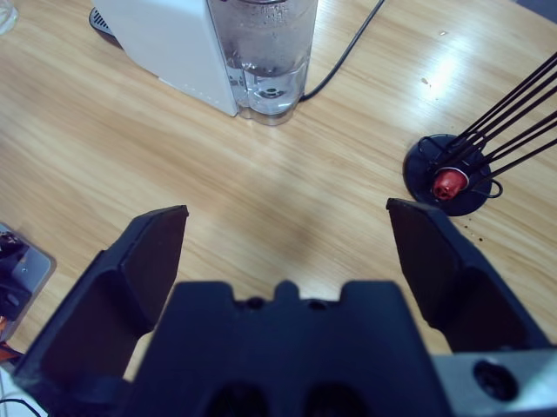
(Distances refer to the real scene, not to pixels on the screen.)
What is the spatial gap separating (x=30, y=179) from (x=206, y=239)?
0.821ft

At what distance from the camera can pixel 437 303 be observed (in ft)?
0.272

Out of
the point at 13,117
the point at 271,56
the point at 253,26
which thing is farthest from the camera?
the point at 13,117

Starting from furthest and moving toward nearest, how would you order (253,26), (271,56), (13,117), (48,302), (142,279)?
1. (13,117)
2. (48,302)
3. (271,56)
4. (253,26)
5. (142,279)

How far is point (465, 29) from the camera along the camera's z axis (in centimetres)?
38.9

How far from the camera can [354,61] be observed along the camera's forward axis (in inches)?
14.74

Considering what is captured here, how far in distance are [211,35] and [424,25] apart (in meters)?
0.348

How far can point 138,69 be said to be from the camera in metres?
0.369

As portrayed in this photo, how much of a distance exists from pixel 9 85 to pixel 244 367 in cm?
56.0

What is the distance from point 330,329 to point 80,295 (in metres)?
0.061

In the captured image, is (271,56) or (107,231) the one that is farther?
(107,231)

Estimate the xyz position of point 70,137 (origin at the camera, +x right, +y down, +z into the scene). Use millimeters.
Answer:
(-289, -112, 343)

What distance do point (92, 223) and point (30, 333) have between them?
0.140 metres

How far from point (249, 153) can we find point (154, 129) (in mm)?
133

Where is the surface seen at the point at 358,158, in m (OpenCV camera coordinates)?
(0.096, -0.082, 0.342)

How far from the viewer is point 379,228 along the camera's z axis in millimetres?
321

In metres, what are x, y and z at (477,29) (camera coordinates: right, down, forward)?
(0.298, -0.299, 0.390)

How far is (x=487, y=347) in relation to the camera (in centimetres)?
6.7

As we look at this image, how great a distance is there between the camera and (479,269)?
0.230 feet

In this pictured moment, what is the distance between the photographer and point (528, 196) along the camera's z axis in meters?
0.332

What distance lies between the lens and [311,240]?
0.317 metres

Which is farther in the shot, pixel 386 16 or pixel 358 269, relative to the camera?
pixel 386 16

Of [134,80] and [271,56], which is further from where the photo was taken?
[134,80]
